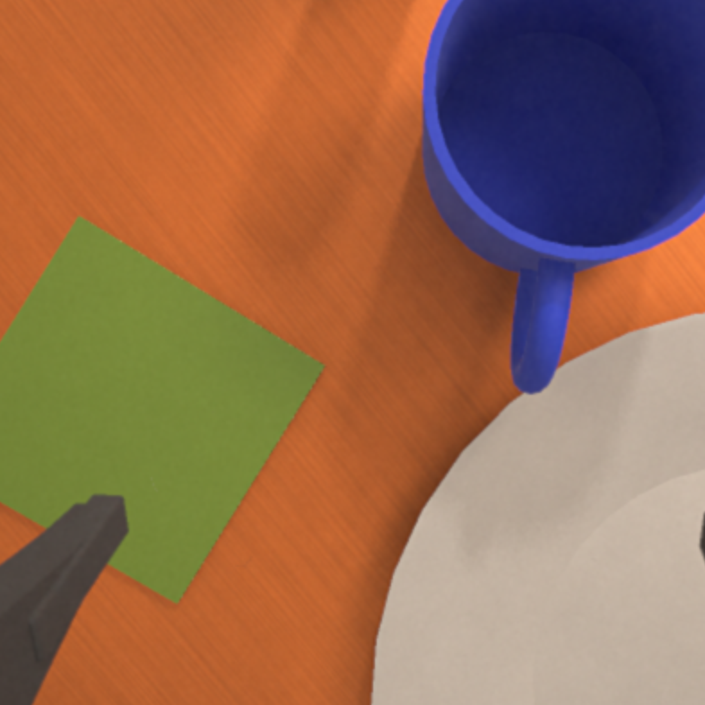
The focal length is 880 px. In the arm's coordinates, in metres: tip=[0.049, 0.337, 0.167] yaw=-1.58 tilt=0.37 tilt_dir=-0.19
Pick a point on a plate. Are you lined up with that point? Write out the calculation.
Plate: pixel (610, 603)
Spot straight below the gripper: (418, 419)
Offset right in the picture ≈ 0.066 m
Offset up in the picture ≈ -0.060 m
Picture right, in the arm's axes = (cos(yaw), sin(yaw)) = (cos(-1.58), sin(-1.58)) = (-0.009, -1.000)
Picture up, in the arm's axes = (-sin(yaw), cos(yaw)) = (1.000, -0.009)
Move = offset right × picture right + offset up × picture up = 0.066 × (-0.009, -1.000) + (-0.060) × (1.000, -0.009) = (-0.061, -0.065) m
Goal = tip + move = (0.049, 0.337) + (-0.061, -0.065) = (-0.012, 0.272) m
Length of the move = √((-0.061)² + (-0.065)²) = 0.089 m
Lined up (within 0.02 m)? 0.089 ≥ 0.02, so no
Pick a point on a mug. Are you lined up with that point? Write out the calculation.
Mug: pixel (580, 112)
Spot straight below the gripper: (418, 419)
Offset right in the picture ≈ 0.051 m
Offset up in the picture ≈ 0.102 m
Picture right, in the arm's axes = (cos(yaw), sin(yaw)) = (cos(-1.58), sin(-1.58)) = (-0.009, -1.000)
Picture up, in the arm's axes = (-sin(yaw), cos(yaw)) = (1.000, -0.009)
Move = offset right × picture right + offset up × picture up = 0.051 × (-0.009, -1.000) + 0.102 × (1.000, -0.009) = (0.102, -0.052) m
Goal = tip + move = (0.049, 0.337) + (0.102, -0.052) = (0.151, 0.285) m
Length of the move = √(0.102² + (-0.052)²) = 0.114 m
Lined up (within 0.02 m)? 0.114 ≥ 0.02, so no
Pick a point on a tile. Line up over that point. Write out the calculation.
Tile: pixel (133, 404)
Spot straight below the gripper: (418, 419)
Offset right in the picture ≈ -0.092 m
Offset up in the picture ≈ 0.004 m
Picture right, in the arm's axes = (cos(yaw), sin(yaw)) = (cos(-1.58), sin(-1.58)) = (-0.009, -1.000)
Picture up, in the arm's axes = (-sin(yaw), cos(yaw)) = (1.000, -0.009)
Move = offset right × picture right + offset up × picture up = -0.092 × (-0.009, -1.000) + 0.004 × (1.000, -0.009) = (0.005, 0.092) m
Goal = tip + move = (0.049, 0.337) + (0.005, 0.092) = (0.054, 0.429) m
Length of the move = √(0.005² + 0.092²) = 0.092 m
Lined up before moving (within 0.02 m)? 0.092 ≥ 0.02, so no
